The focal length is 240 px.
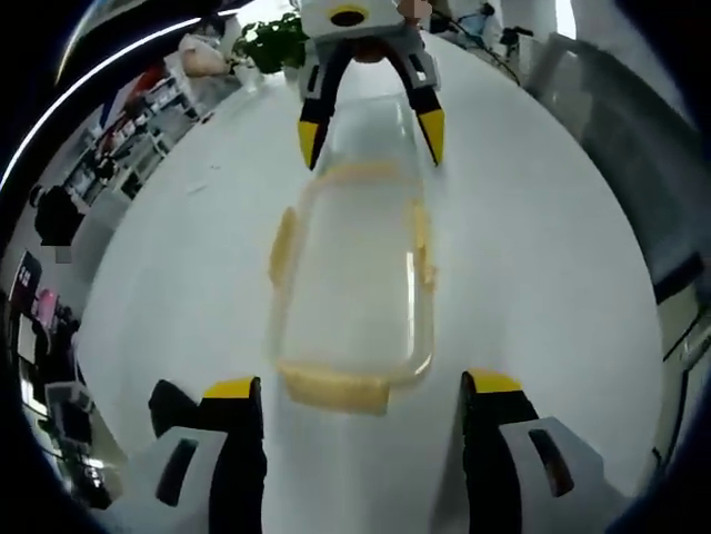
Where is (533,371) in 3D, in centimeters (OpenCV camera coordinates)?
(10.5, 6.2, 10.5)

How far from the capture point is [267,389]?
0.136 metres

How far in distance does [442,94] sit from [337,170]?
0.815 ft

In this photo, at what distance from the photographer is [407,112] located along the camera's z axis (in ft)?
0.886

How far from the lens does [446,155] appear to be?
208mm

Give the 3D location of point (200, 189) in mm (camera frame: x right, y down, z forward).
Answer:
(-266, -130, 309)

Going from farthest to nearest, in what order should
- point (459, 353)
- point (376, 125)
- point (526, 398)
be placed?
point (376, 125) → point (459, 353) → point (526, 398)

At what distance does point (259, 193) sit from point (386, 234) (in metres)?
0.165

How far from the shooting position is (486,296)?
13.6cm

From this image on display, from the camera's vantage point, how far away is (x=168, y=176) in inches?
17.76

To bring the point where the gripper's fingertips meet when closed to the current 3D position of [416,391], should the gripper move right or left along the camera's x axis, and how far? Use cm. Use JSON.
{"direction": "right", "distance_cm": 3.4}

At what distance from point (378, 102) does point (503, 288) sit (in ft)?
1.078

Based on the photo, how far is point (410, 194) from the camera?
0.191 metres

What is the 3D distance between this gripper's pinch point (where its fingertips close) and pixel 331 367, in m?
0.023

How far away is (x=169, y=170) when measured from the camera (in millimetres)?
481

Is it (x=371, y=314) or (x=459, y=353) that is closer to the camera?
(x=459, y=353)

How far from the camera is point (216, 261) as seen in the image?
0.208 m

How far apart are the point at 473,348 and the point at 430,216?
0.337 feet

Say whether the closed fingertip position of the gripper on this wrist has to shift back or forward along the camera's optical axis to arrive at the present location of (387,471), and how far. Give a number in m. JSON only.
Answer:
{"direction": "back", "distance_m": 0.027}

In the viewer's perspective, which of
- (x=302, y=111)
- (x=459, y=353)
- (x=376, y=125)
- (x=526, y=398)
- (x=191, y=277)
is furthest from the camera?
(x=376, y=125)

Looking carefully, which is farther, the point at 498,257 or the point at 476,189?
the point at 476,189

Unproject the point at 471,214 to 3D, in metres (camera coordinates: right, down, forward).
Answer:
(0.087, -0.042, 0.168)

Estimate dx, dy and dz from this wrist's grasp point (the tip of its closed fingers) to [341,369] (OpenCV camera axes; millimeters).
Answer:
(-9, 11, 10)

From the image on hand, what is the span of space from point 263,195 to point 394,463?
27.1 centimetres

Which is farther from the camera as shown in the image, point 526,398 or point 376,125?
point 376,125

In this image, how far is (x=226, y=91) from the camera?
94.8 centimetres

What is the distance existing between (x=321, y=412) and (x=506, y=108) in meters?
0.426
